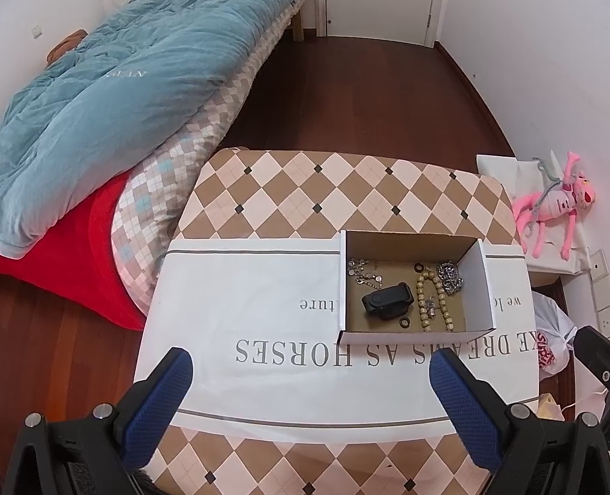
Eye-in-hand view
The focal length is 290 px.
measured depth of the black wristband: 31 cm
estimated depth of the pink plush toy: 65 cm
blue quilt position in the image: (119, 111)
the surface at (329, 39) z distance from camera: 185 cm
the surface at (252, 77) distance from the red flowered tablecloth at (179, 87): not in view
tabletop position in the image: (260, 304)
